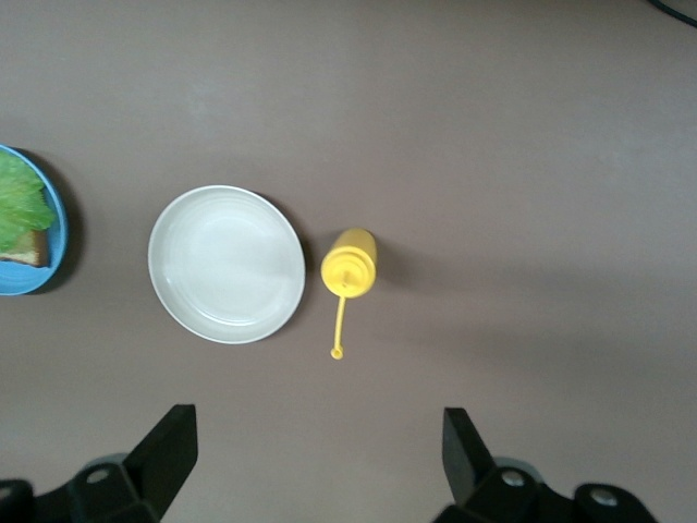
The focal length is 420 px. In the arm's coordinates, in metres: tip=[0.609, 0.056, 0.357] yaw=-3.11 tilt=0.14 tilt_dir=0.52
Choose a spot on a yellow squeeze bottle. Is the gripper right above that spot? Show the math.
Yellow squeeze bottle: at (350, 266)
Going straight down, the gripper lands at: (367, 286)
Gap right in the image ≈ -0.014 m
Gap up in the image ≈ 0.019 m
Image right, in the arm's axes = (cos(yaw), sin(yaw)) = (cos(-3.11), sin(-3.11)) = (-1.000, -0.032)
Image up, in the arm's axes = (-sin(yaw), cos(yaw)) = (0.032, -1.000)
Move = gap right × image right + gap up × image up = -0.014 × (-1.000, -0.032) + 0.019 × (0.032, -1.000) = (0.015, -0.019) m
New position = tip + move = (0.609, 0.056) + (0.015, -0.019) = (0.624, 0.037) m
Length of the move = √(0.015² + (-0.019)²) = 0.024 m
Lined up (within 0.02 m)? 0.024 ≥ 0.02, so no
